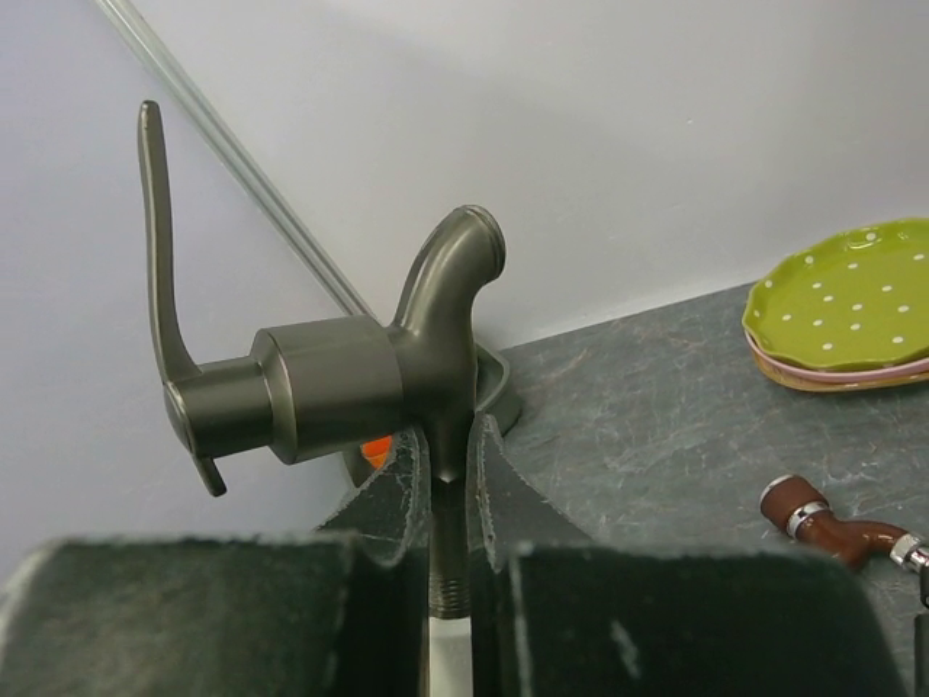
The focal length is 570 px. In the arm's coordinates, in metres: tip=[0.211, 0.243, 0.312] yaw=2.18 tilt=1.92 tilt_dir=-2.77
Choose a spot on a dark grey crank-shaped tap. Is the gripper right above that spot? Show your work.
Dark grey crank-shaped tap: at (317, 388)
Where the gripper would land: (454, 429)
Error right in the image ≈ -0.010 m
Error up in the image ≈ -0.021 m, ignoring height (the point only appears above the landing spot because of the viewpoint)
Image right, in the arm's axes = (cos(yaw), sin(yaw)) = (cos(2.18), sin(2.18)) = (-0.572, 0.820)
Image up, in the arm's axes = (-sin(yaw), cos(yaw)) = (-0.820, -0.572)
Move = error right × image right + error up × image up = -0.010 × (-0.572, 0.820) + (-0.021) × (-0.820, -0.572) = (0.023, 0.004) m
New position = tip + move = (0.211, 0.243) + (0.023, 0.004) = (0.234, 0.247) m
Distance to move = √(0.023² + 0.004²) = 0.023 m
Lined up (within 0.02 m)? 0.023 ≥ 0.02, so no
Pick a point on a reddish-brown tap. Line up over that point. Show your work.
Reddish-brown tap: at (794, 507)
Where the gripper would land: (454, 429)
Error right in the image ≈ 0.092 m
Error up in the image ≈ 0.169 m, ignoring height (the point only appears below the landing spot because of the viewpoint)
Image right, in the arm's axes = (cos(yaw), sin(yaw)) = (cos(2.18), sin(2.18)) = (-0.572, 0.820)
Image up, in the arm's axes = (-sin(yaw), cos(yaw)) = (-0.820, -0.572)
Move = error right × image right + error up × image up = 0.092 × (-0.572, 0.820) + 0.169 × (-0.820, -0.572) = (-0.191, -0.021) m
New position = tip + move = (0.211, 0.243) + (-0.191, -0.021) = (0.020, 0.222) m
Distance to move = √((-0.191)² + (-0.021)²) = 0.192 m
Lined up before moving (within 0.02 m)? 0.192 ≥ 0.02, so no
